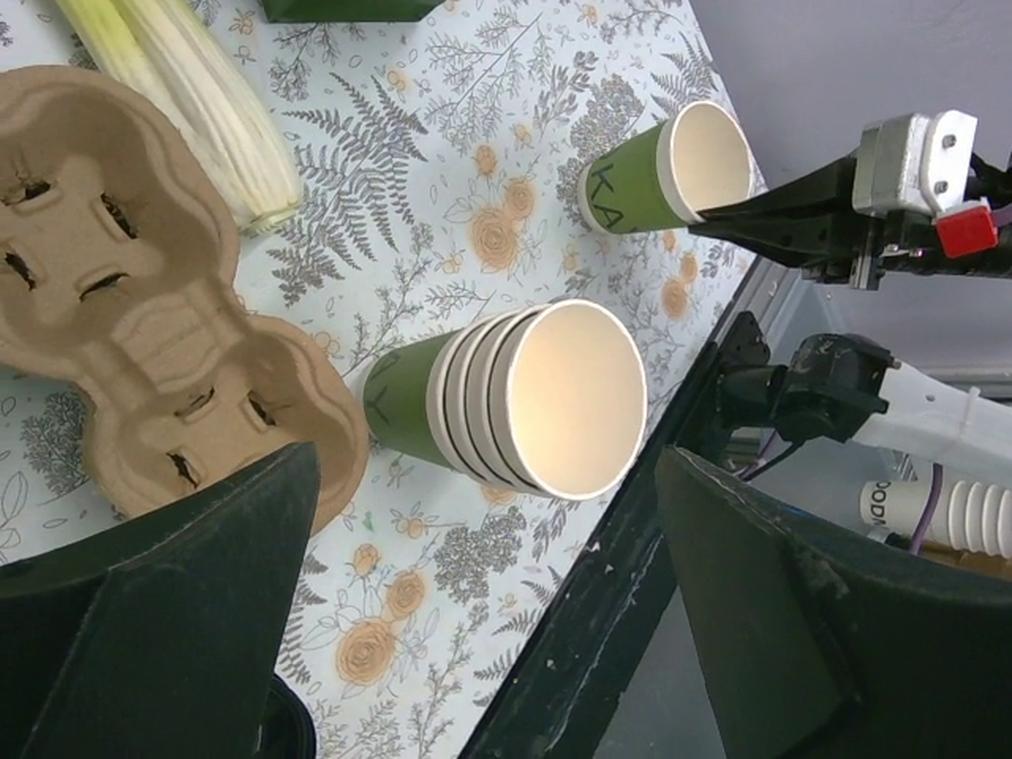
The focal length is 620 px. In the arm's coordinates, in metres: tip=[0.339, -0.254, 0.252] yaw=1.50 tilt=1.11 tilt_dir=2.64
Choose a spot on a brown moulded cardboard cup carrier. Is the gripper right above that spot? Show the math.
Brown moulded cardboard cup carrier: pixel (120, 307)
Going straight down, the gripper lands at: (228, 444)
Gap right in the image ≈ -0.053 m
Gap up in the image ≈ 0.056 m
Image right, in the arm's axes = (cos(yaw), sin(yaw)) = (cos(1.50), sin(1.50)) = (0.071, 0.997)
Image up, in the arm's axes = (-sin(yaw), cos(yaw)) = (-0.997, 0.071)
Move = gap right × image right + gap up × image up = -0.053 × (0.071, 0.997) + 0.056 × (-0.997, 0.071) = (-0.060, -0.049) m
New position = tip + move = (0.339, -0.254) + (-0.060, -0.049) = (0.279, -0.303) m
Distance to move = √((-0.060)² + (-0.049)²) = 0.077 m
Lined up (within 0.02 m)? 0.077 ≥ 0.02, so no
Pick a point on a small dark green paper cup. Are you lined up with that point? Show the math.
Small dark green paper cup: pixel (687, 166)
Going straight down, the gripper lands at: (228, 444)
Gap right in the image ≈ 0.295 m
Gap up in the image ≈ 0.200 m
Image right, in the arm's axes = (cos(yaw), sin(yaw)) = (cos(1.50), sin(1.50)) = (0.071, 0.997)
Image up, in the arm's axes = (-sin(yaw), cos(yaw)) = (-0.997, 0.071)
Move = gap right × image right + gap up × image up = 0.295 × (0.071, 0.997) + 0.200 × (-0.997, 0.071) = (-0.178, 0.308) m
New position = tip + move = (0.339, -0.254) + (-0.178, 0.308) = (0.161, 0.054) m
Distance to move = √((-0.178)² + 0.308²) = 0.356 m
Lined up (within 0.02 m)? 0.356 ≥ 0.02, so no
